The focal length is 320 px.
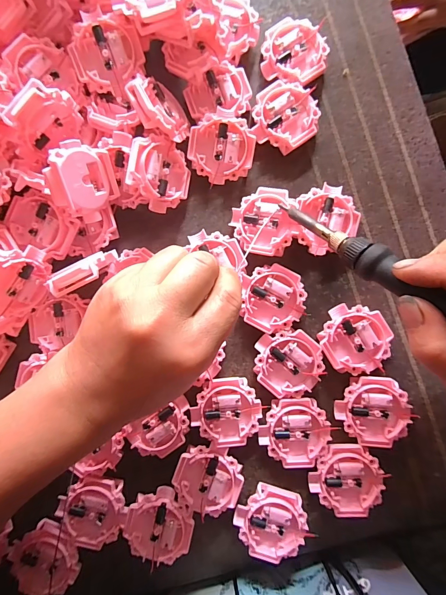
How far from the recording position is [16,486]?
180 millimetres

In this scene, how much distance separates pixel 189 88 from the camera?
0.867 feet

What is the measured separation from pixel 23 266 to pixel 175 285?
0.457ft

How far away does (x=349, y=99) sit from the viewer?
0.899 feet

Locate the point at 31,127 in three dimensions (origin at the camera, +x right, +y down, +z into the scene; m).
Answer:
(-0.132, -0.117, 0.222)

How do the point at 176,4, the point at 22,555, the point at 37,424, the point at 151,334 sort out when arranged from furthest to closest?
the point at 22,555
the point at 176,4
the point at 37,424
the point at 151,334

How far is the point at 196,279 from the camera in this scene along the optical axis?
0.559 feet

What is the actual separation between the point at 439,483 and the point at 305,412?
4.85 inches

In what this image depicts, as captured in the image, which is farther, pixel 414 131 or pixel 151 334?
pixel 414 131

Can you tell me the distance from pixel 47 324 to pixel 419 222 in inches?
12.54

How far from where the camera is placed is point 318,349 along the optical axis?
25.6 centimetres

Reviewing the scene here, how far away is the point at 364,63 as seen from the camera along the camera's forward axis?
0.274 meters

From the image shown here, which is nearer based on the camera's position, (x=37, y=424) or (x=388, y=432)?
(x=37, y=424)

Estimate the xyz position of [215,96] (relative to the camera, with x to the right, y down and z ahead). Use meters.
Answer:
(-0.006, -0.165, 0.264)

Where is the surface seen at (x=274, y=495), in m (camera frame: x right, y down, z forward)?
(0.040, 0.153, 0.250)

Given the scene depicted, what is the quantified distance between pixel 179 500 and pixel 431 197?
318 millimetres

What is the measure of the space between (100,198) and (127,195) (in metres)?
0.022

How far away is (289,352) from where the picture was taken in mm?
252

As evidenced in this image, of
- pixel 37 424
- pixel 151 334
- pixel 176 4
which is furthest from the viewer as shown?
pixel 176 4

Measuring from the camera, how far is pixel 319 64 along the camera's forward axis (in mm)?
263

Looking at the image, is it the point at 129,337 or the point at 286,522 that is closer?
the point at 129,337

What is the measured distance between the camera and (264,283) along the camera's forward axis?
256 millimetres

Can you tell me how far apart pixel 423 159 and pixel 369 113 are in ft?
0.192
